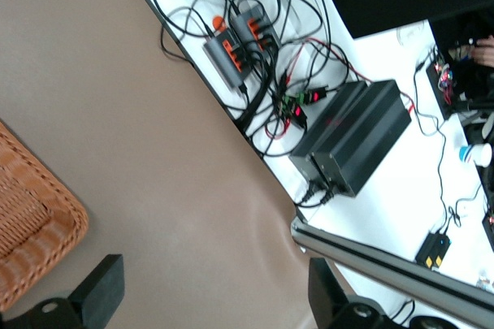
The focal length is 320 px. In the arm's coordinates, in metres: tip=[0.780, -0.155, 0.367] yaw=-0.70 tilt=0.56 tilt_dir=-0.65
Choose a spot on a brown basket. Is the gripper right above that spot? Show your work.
Brown basket: at (31, 220)
Where the gripper would land: (101, 186)
Gap right in the picture: about -0.092 m
Gap up in the picture: about -0.035 m
Picture right, in the arm's axes = (cos(yaw), sin(yaw)) = (cos(-0.70), sin(-0.70)) = (0.765, -0.644)
Picture up, in the arm's axes = (-sin(yaw), cos(yaw)) = (0.644, 0.765)
Move = gap right * picture right + gap up * picture up = -0.092 * (0.765, -0.644) + (-0.035) * (0.644, 0.765) = (-0.093, 0.032) m
Target = tip + move = (0.780, -0.155) + (-0.093, 0.032) = (0.687, -0.123) m
Distance to move = sqrt((-0.093)^2 + 0.032^2) = 0.098 m
Lined up (within 0.02 m)? 0.098 >= 0.02, so no
